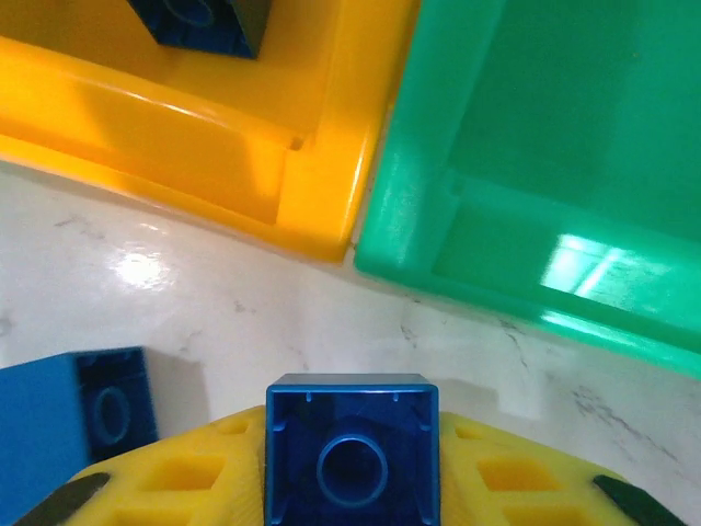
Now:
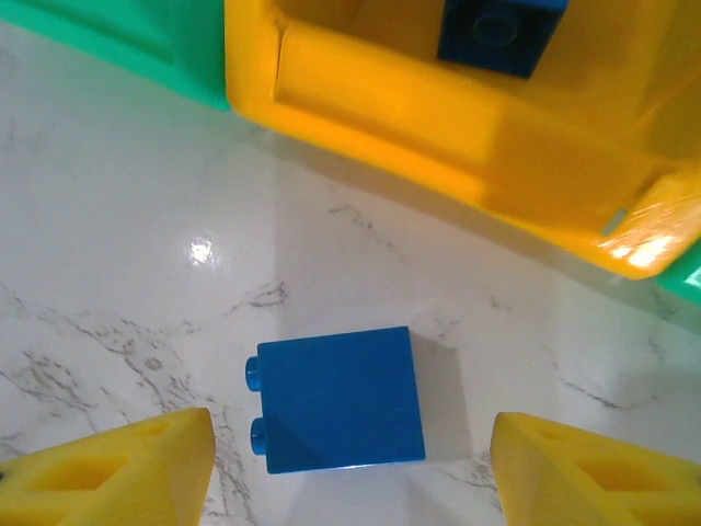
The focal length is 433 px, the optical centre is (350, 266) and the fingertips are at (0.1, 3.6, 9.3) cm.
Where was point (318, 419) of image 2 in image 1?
out of view
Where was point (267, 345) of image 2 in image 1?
out of view
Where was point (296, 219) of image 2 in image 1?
[20, 238]
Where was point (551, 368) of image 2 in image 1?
[301, 370]
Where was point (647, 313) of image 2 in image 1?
[399, 299]
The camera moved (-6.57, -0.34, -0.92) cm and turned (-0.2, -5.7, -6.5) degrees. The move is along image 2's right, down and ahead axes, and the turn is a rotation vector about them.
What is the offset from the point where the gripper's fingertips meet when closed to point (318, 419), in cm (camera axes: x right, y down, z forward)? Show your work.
Same point in image 1: out of view, so can't triangulate
Depth: about 10.4 cm
Right of the camera = (x - centre x) * depth / focal length = (318 - 350) * 10.4 / 433 = -0.8 cm
Down from the camera = (y - centre y) * depth / focal length = (419 - 266) * 10.4 / 433 = 3.7 cm
Offset = (right, down, depth) - fingertips = (-0.8, 3.7, 10.4) - (0.1, 3.6, 9.3) = (-0.9, 0.1, 1.1) cm
Between the fingers? maybe
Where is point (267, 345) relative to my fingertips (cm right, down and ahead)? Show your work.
Same point in image 1: out of view, so can't triangulate
Depth: about 10.9 cm
Right of the camera = (x - centre x) * depth / focal length = (267 - 350) * 10.9 / 433 = -2.1 cm
Down from the camera = (y - centre y) * depth / focal length = (345 - 266) * 10.9 / 433 = 2.0 cm
Offset = (right, down, depth) - fingertips = (-2.1, 2.0, 10.9) - (0.1, 3.6, 9.3) = (-2.2, -1.6, 1.6) cm
Between the fingers? no
